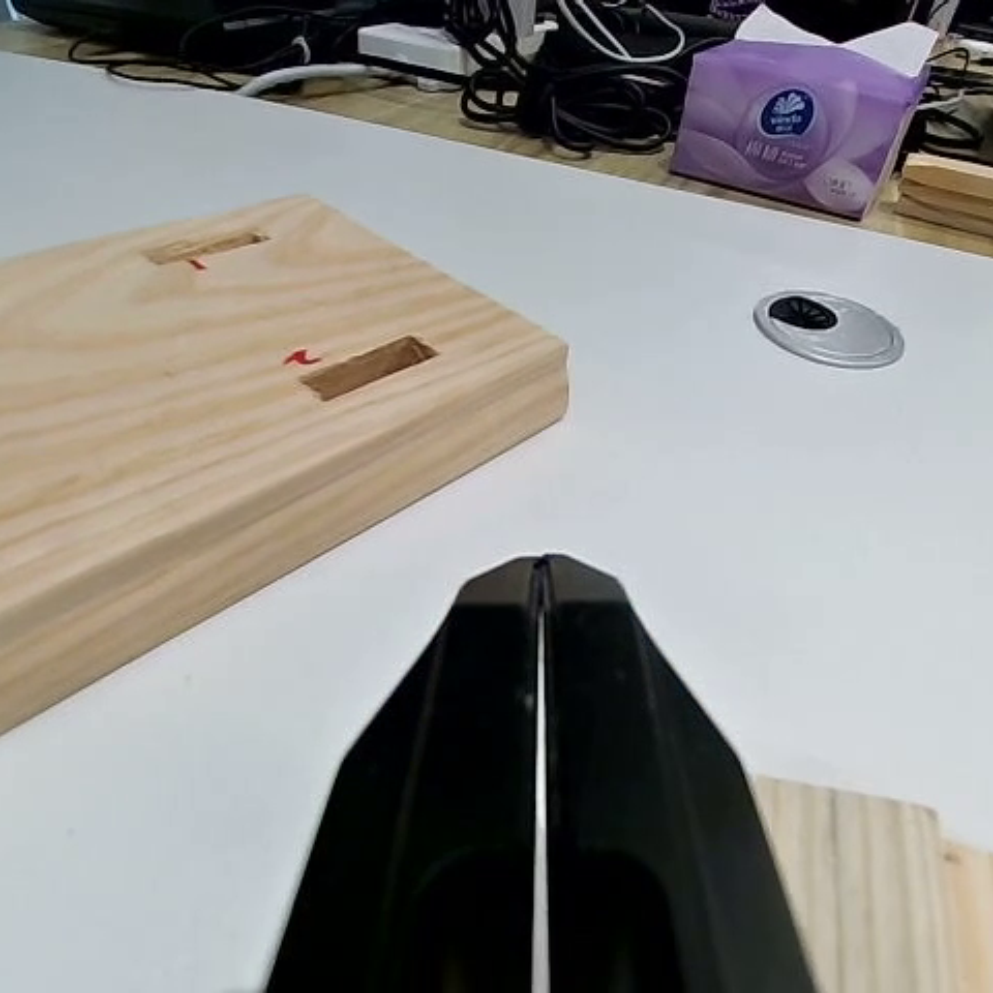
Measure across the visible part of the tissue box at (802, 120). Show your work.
Real size ≈ 12.1 cm
Edge pixels: (688, 92), (899, 145)
Apparent size = √((899 - 688)² + (145 - 92)²) = 218 px
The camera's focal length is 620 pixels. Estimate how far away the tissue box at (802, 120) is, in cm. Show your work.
Depth = focal length × real size / apparent size = 620 × 12.1 / 218 = 34.4 cm
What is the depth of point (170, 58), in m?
0.46
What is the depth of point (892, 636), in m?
0.15
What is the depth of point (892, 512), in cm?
17.7
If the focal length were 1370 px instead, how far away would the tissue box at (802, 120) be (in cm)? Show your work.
Depth = focal length × real size / apparent size = 1370 × 12.1 / 218 = 76.0 cm
